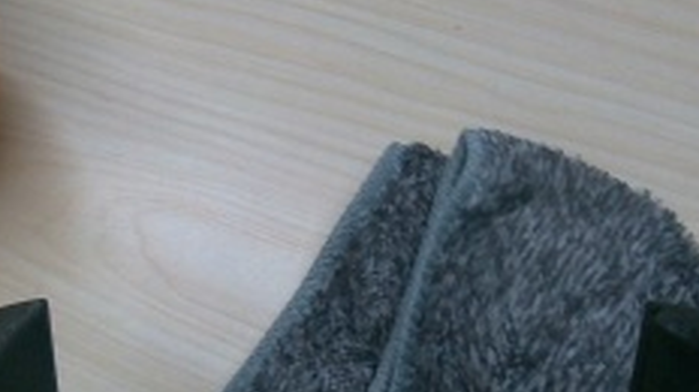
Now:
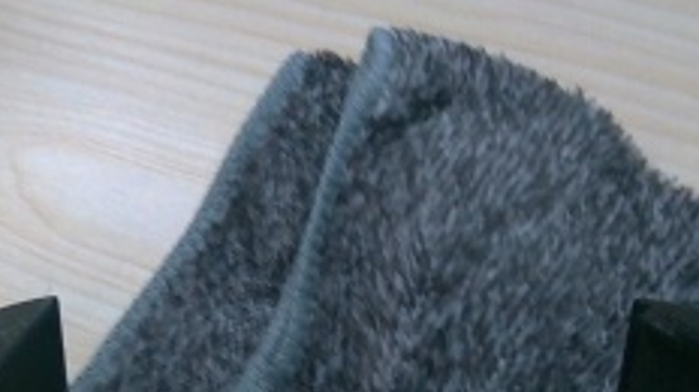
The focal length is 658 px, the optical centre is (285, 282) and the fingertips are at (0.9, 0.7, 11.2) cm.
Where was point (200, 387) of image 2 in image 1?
out of view
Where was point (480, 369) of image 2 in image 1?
out of view
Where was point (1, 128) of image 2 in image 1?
[126, 194]
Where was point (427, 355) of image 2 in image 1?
out of view
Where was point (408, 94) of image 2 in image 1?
[497, 190]
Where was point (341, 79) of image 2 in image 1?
[433, 169]
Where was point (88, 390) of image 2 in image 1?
out of view
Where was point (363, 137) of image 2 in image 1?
[457, 225]
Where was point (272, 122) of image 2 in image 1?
[373, 205]
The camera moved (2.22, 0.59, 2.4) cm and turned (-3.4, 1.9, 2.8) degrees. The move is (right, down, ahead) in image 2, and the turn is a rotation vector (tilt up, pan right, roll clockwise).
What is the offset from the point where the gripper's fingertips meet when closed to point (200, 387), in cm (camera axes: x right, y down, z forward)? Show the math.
Match in image 1: out of view, so can't triangulate
Depth by eye ~ 16.3 cm
Right of the camera = (x - centre x) * depth / focal length = (200 - 285) * 16.3 / 658 = -2.1 cm
Down from the camera = (y - centre y) * depth / focal length = (387 - 282) * 16.3 / 658 = 2.6 cm
Offset = (right, down, depth) - fingertips = (-2.1, 2.6, 16.3) - (0.9, 0.7, 11.2) = (-3.0, 1.9, 5.1) cm
Between the fingers? no
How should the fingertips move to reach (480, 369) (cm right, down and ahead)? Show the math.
Match in image 1: out of view, so can't triangulate
Depth by eye ~ 15.9 cm
Right of the camera = (x - centre x) * depth / focal length = (480 - 285) * 15.9 / 658 = 4.7 cm
Down from the camera = (y - centre y) * depth / focal length = (369 - 282) * 15.9 / 658 = 2.1 cm
Offset = (right, down, depth) - fingertips = (4.7, 2.1, 15.9) - (0.9, 0.7, 11.2) = (3.8, 1.4, 4.7) cm
Between the fingers? no
